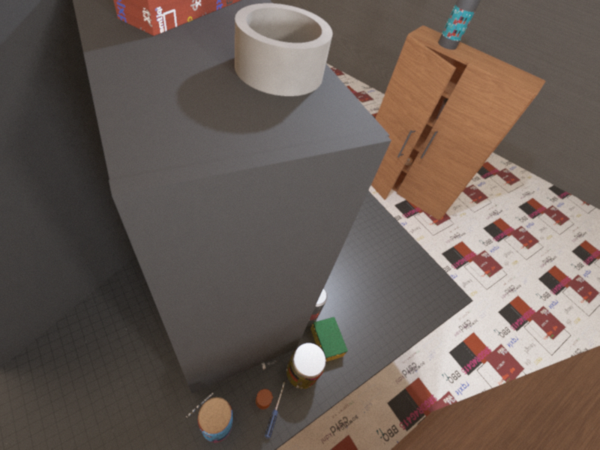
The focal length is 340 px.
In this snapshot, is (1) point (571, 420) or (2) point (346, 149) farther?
(1) point (571, 420)

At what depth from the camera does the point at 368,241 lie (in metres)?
1.047

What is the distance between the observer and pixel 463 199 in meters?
2.173

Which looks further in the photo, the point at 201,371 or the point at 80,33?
the point at 201,371

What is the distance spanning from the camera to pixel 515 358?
1.565 metres

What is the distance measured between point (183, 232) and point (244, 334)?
33.1 cm

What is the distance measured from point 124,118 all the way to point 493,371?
174.2cm

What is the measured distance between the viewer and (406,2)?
2.336 metres

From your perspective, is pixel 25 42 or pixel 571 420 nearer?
pixel 25 42

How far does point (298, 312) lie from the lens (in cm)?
61.2

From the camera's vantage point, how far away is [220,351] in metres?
0.591

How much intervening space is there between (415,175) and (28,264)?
70.40 inches

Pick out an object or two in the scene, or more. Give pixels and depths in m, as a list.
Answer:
- sponge (329,338): 0.802 m
- jar (215,419): 0.589 m
- screwdriver (273,418): 0.706 m

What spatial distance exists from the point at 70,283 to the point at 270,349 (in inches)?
17.90

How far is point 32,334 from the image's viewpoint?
0.720 metres

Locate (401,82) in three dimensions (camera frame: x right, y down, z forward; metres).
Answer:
(0.494, -0.691, 1.664)

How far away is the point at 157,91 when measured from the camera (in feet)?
1.050

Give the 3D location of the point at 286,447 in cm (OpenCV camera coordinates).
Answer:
(-4.7, 79.0, 121.6)
